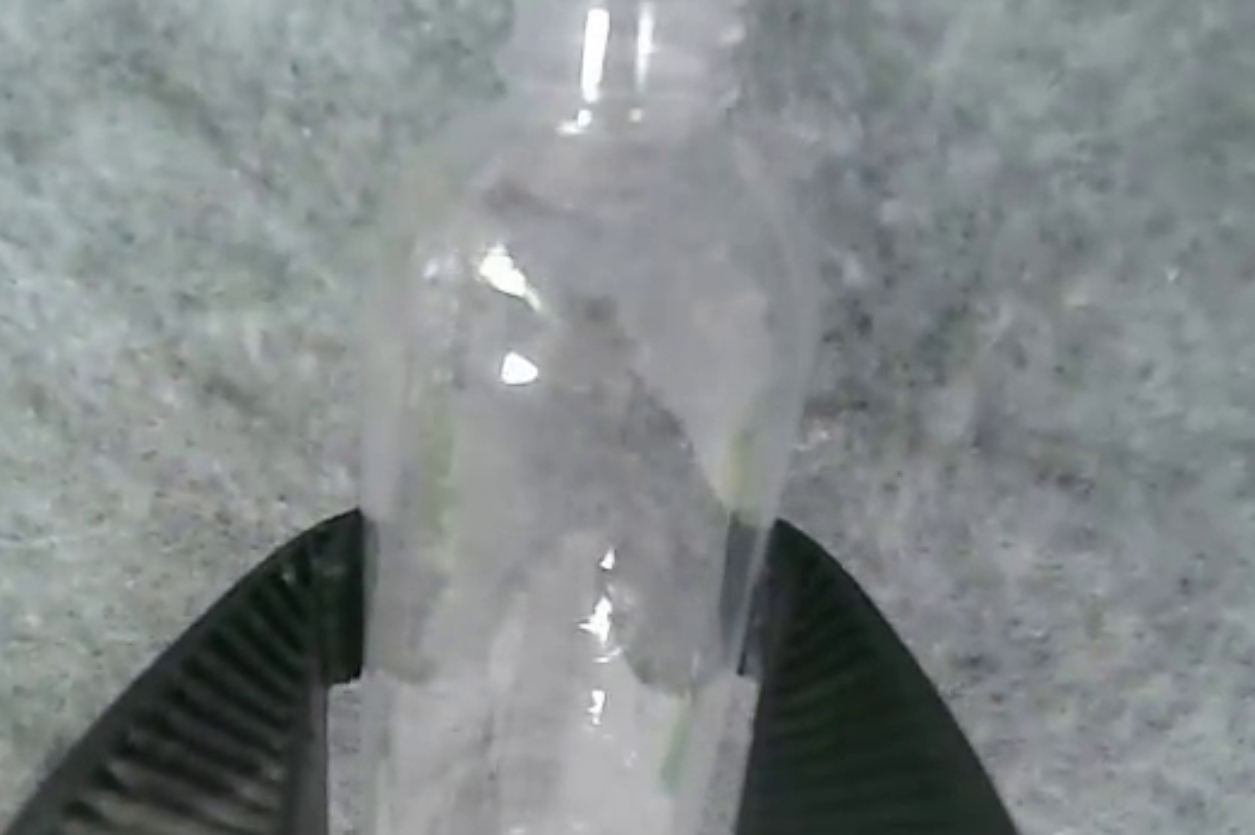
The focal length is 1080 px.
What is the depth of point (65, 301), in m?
0.131
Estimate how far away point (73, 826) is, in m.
0.083
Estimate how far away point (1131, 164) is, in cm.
11.5
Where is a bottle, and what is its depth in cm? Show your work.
Position in the image: (591, 341)
Opposite edges: (366, 430), (796, 438)
Size in pixels = √((796 − 366)² + (438 − 430)²) = 430 px
Actual size ≈ 5.0 cm
Distance from the camera = focal length × actual size / size in pixels = 1080 × 5.0 / 430 = 12.6 cm
